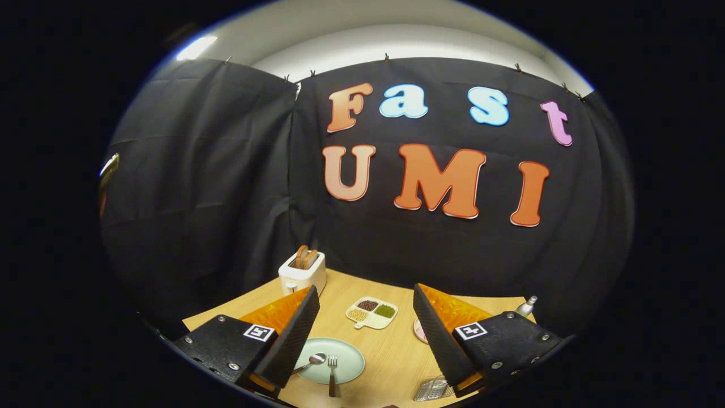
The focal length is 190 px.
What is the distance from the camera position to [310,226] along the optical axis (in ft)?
3.349

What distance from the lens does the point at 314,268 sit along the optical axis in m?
0.600

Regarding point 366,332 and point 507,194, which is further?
point 507,194

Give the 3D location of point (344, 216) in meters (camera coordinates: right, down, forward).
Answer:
(-0.111, 0.029, 0.885)

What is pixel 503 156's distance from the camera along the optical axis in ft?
1.707

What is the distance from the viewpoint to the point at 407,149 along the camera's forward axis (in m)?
0.682

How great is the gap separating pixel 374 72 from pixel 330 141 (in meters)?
0.470

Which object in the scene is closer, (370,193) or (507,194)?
(507,194)

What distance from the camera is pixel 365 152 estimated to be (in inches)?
29.99

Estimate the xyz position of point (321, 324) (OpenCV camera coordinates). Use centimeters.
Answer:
(-15.4, 43.2, 49.4)

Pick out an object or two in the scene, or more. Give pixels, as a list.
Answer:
- counter [391,351]
- plate [345,360]
- pink-edged dish [419,330]
- bottle [526,307]

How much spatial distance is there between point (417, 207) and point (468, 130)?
15.93 inches

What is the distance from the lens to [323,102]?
2.625 feet

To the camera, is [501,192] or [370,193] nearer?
[501,192]

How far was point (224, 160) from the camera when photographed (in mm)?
674

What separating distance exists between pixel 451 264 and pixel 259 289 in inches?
32.89

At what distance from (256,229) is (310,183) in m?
0.440

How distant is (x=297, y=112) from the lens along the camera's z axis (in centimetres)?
88.6
